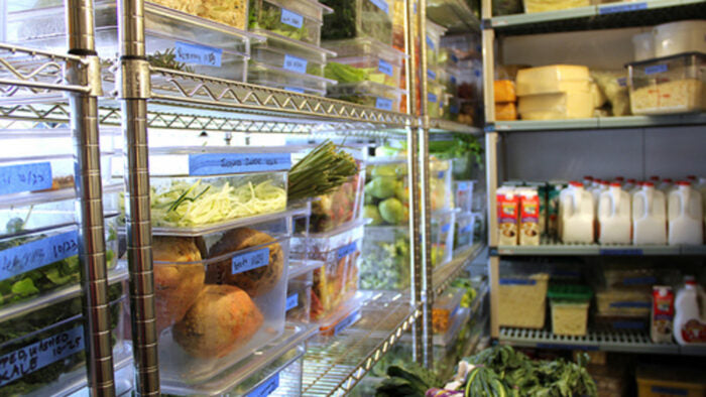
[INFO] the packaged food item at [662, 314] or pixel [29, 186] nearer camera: pixel [29, 186]
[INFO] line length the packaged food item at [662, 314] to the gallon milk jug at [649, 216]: 0.4m
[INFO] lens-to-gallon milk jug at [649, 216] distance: 3.5m
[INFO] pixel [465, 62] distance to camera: 3.9m
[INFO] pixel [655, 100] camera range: 3.4m
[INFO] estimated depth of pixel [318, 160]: 2.3m
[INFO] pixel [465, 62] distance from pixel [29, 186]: 2.6m
